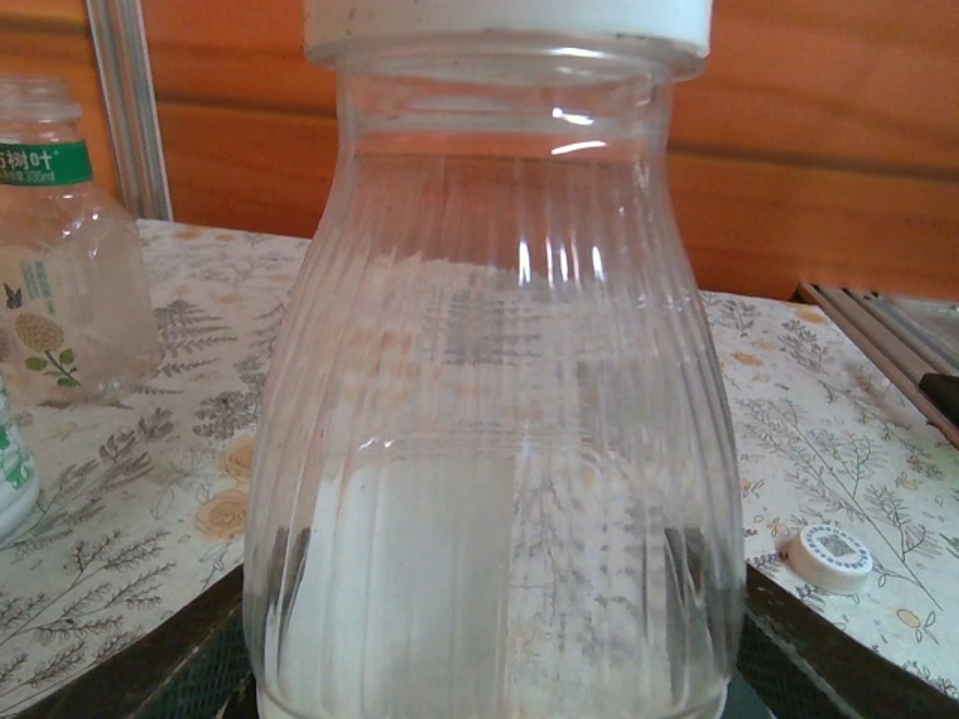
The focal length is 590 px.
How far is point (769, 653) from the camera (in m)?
0.064
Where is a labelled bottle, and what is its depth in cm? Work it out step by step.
Position in the image: (54, 240)
Edge pixels: (80, 125), (80, 399)
Apparent size = 399 - 125 = 274 px
Physical size: about 14.1 cm
Depth = focal length * physical size / apparent size = 590 * 14.1 / 274 = 30.4 cm
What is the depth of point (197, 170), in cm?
65.7
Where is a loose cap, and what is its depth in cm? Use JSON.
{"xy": [829, 559], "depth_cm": 24.1}
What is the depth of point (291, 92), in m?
0.604
